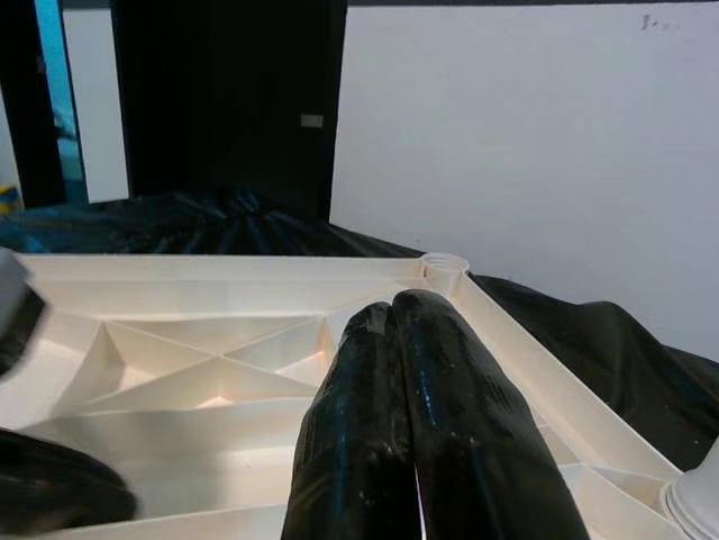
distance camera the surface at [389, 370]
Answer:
Roughly 2.8 inches
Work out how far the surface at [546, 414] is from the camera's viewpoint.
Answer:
Roughly 10.9 inches
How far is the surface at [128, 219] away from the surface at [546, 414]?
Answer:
Roughly 30.7 inches
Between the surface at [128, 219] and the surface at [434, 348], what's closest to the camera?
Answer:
The surface at [434, 348]
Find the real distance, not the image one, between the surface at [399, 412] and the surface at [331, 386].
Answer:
Roughly 0.4 inches
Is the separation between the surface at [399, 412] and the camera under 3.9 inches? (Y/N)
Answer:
Y
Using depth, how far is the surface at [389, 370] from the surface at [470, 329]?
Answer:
Roughly 0.8 inches
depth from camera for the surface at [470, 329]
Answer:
Roughly 3.3 inches
